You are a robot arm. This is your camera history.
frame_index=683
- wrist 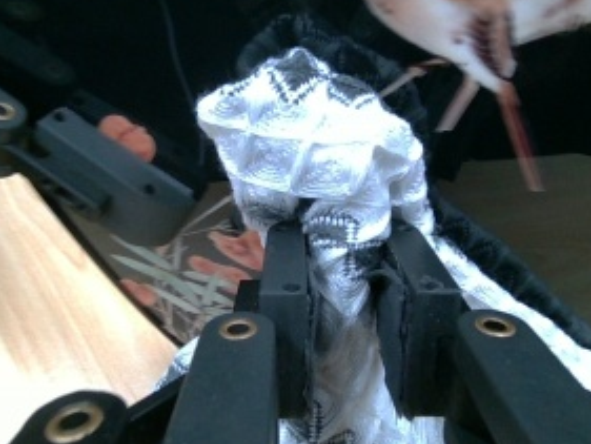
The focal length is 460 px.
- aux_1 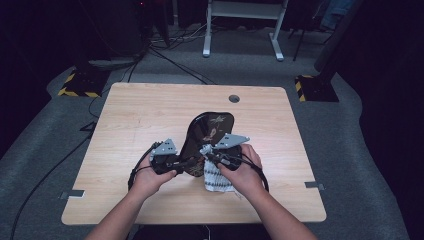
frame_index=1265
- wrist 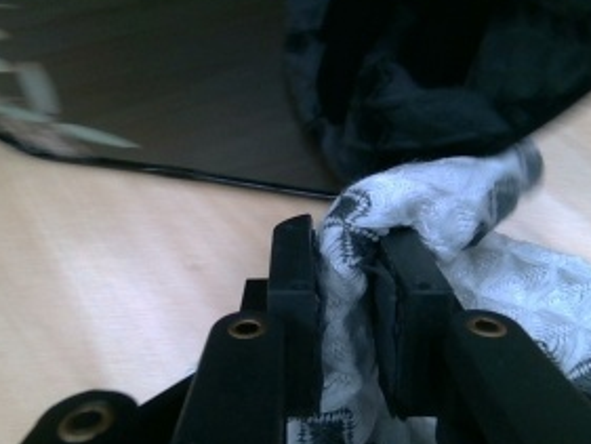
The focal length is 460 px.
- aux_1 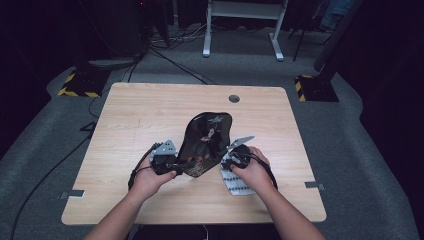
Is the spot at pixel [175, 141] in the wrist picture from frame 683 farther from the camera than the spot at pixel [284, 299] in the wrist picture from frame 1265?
Yes.

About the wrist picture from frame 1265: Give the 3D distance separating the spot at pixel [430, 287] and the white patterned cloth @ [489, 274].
~2.9 cm.

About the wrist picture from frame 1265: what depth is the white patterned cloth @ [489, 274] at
~9.4 cm.

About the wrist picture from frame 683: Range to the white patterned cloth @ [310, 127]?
~7.6 cm.

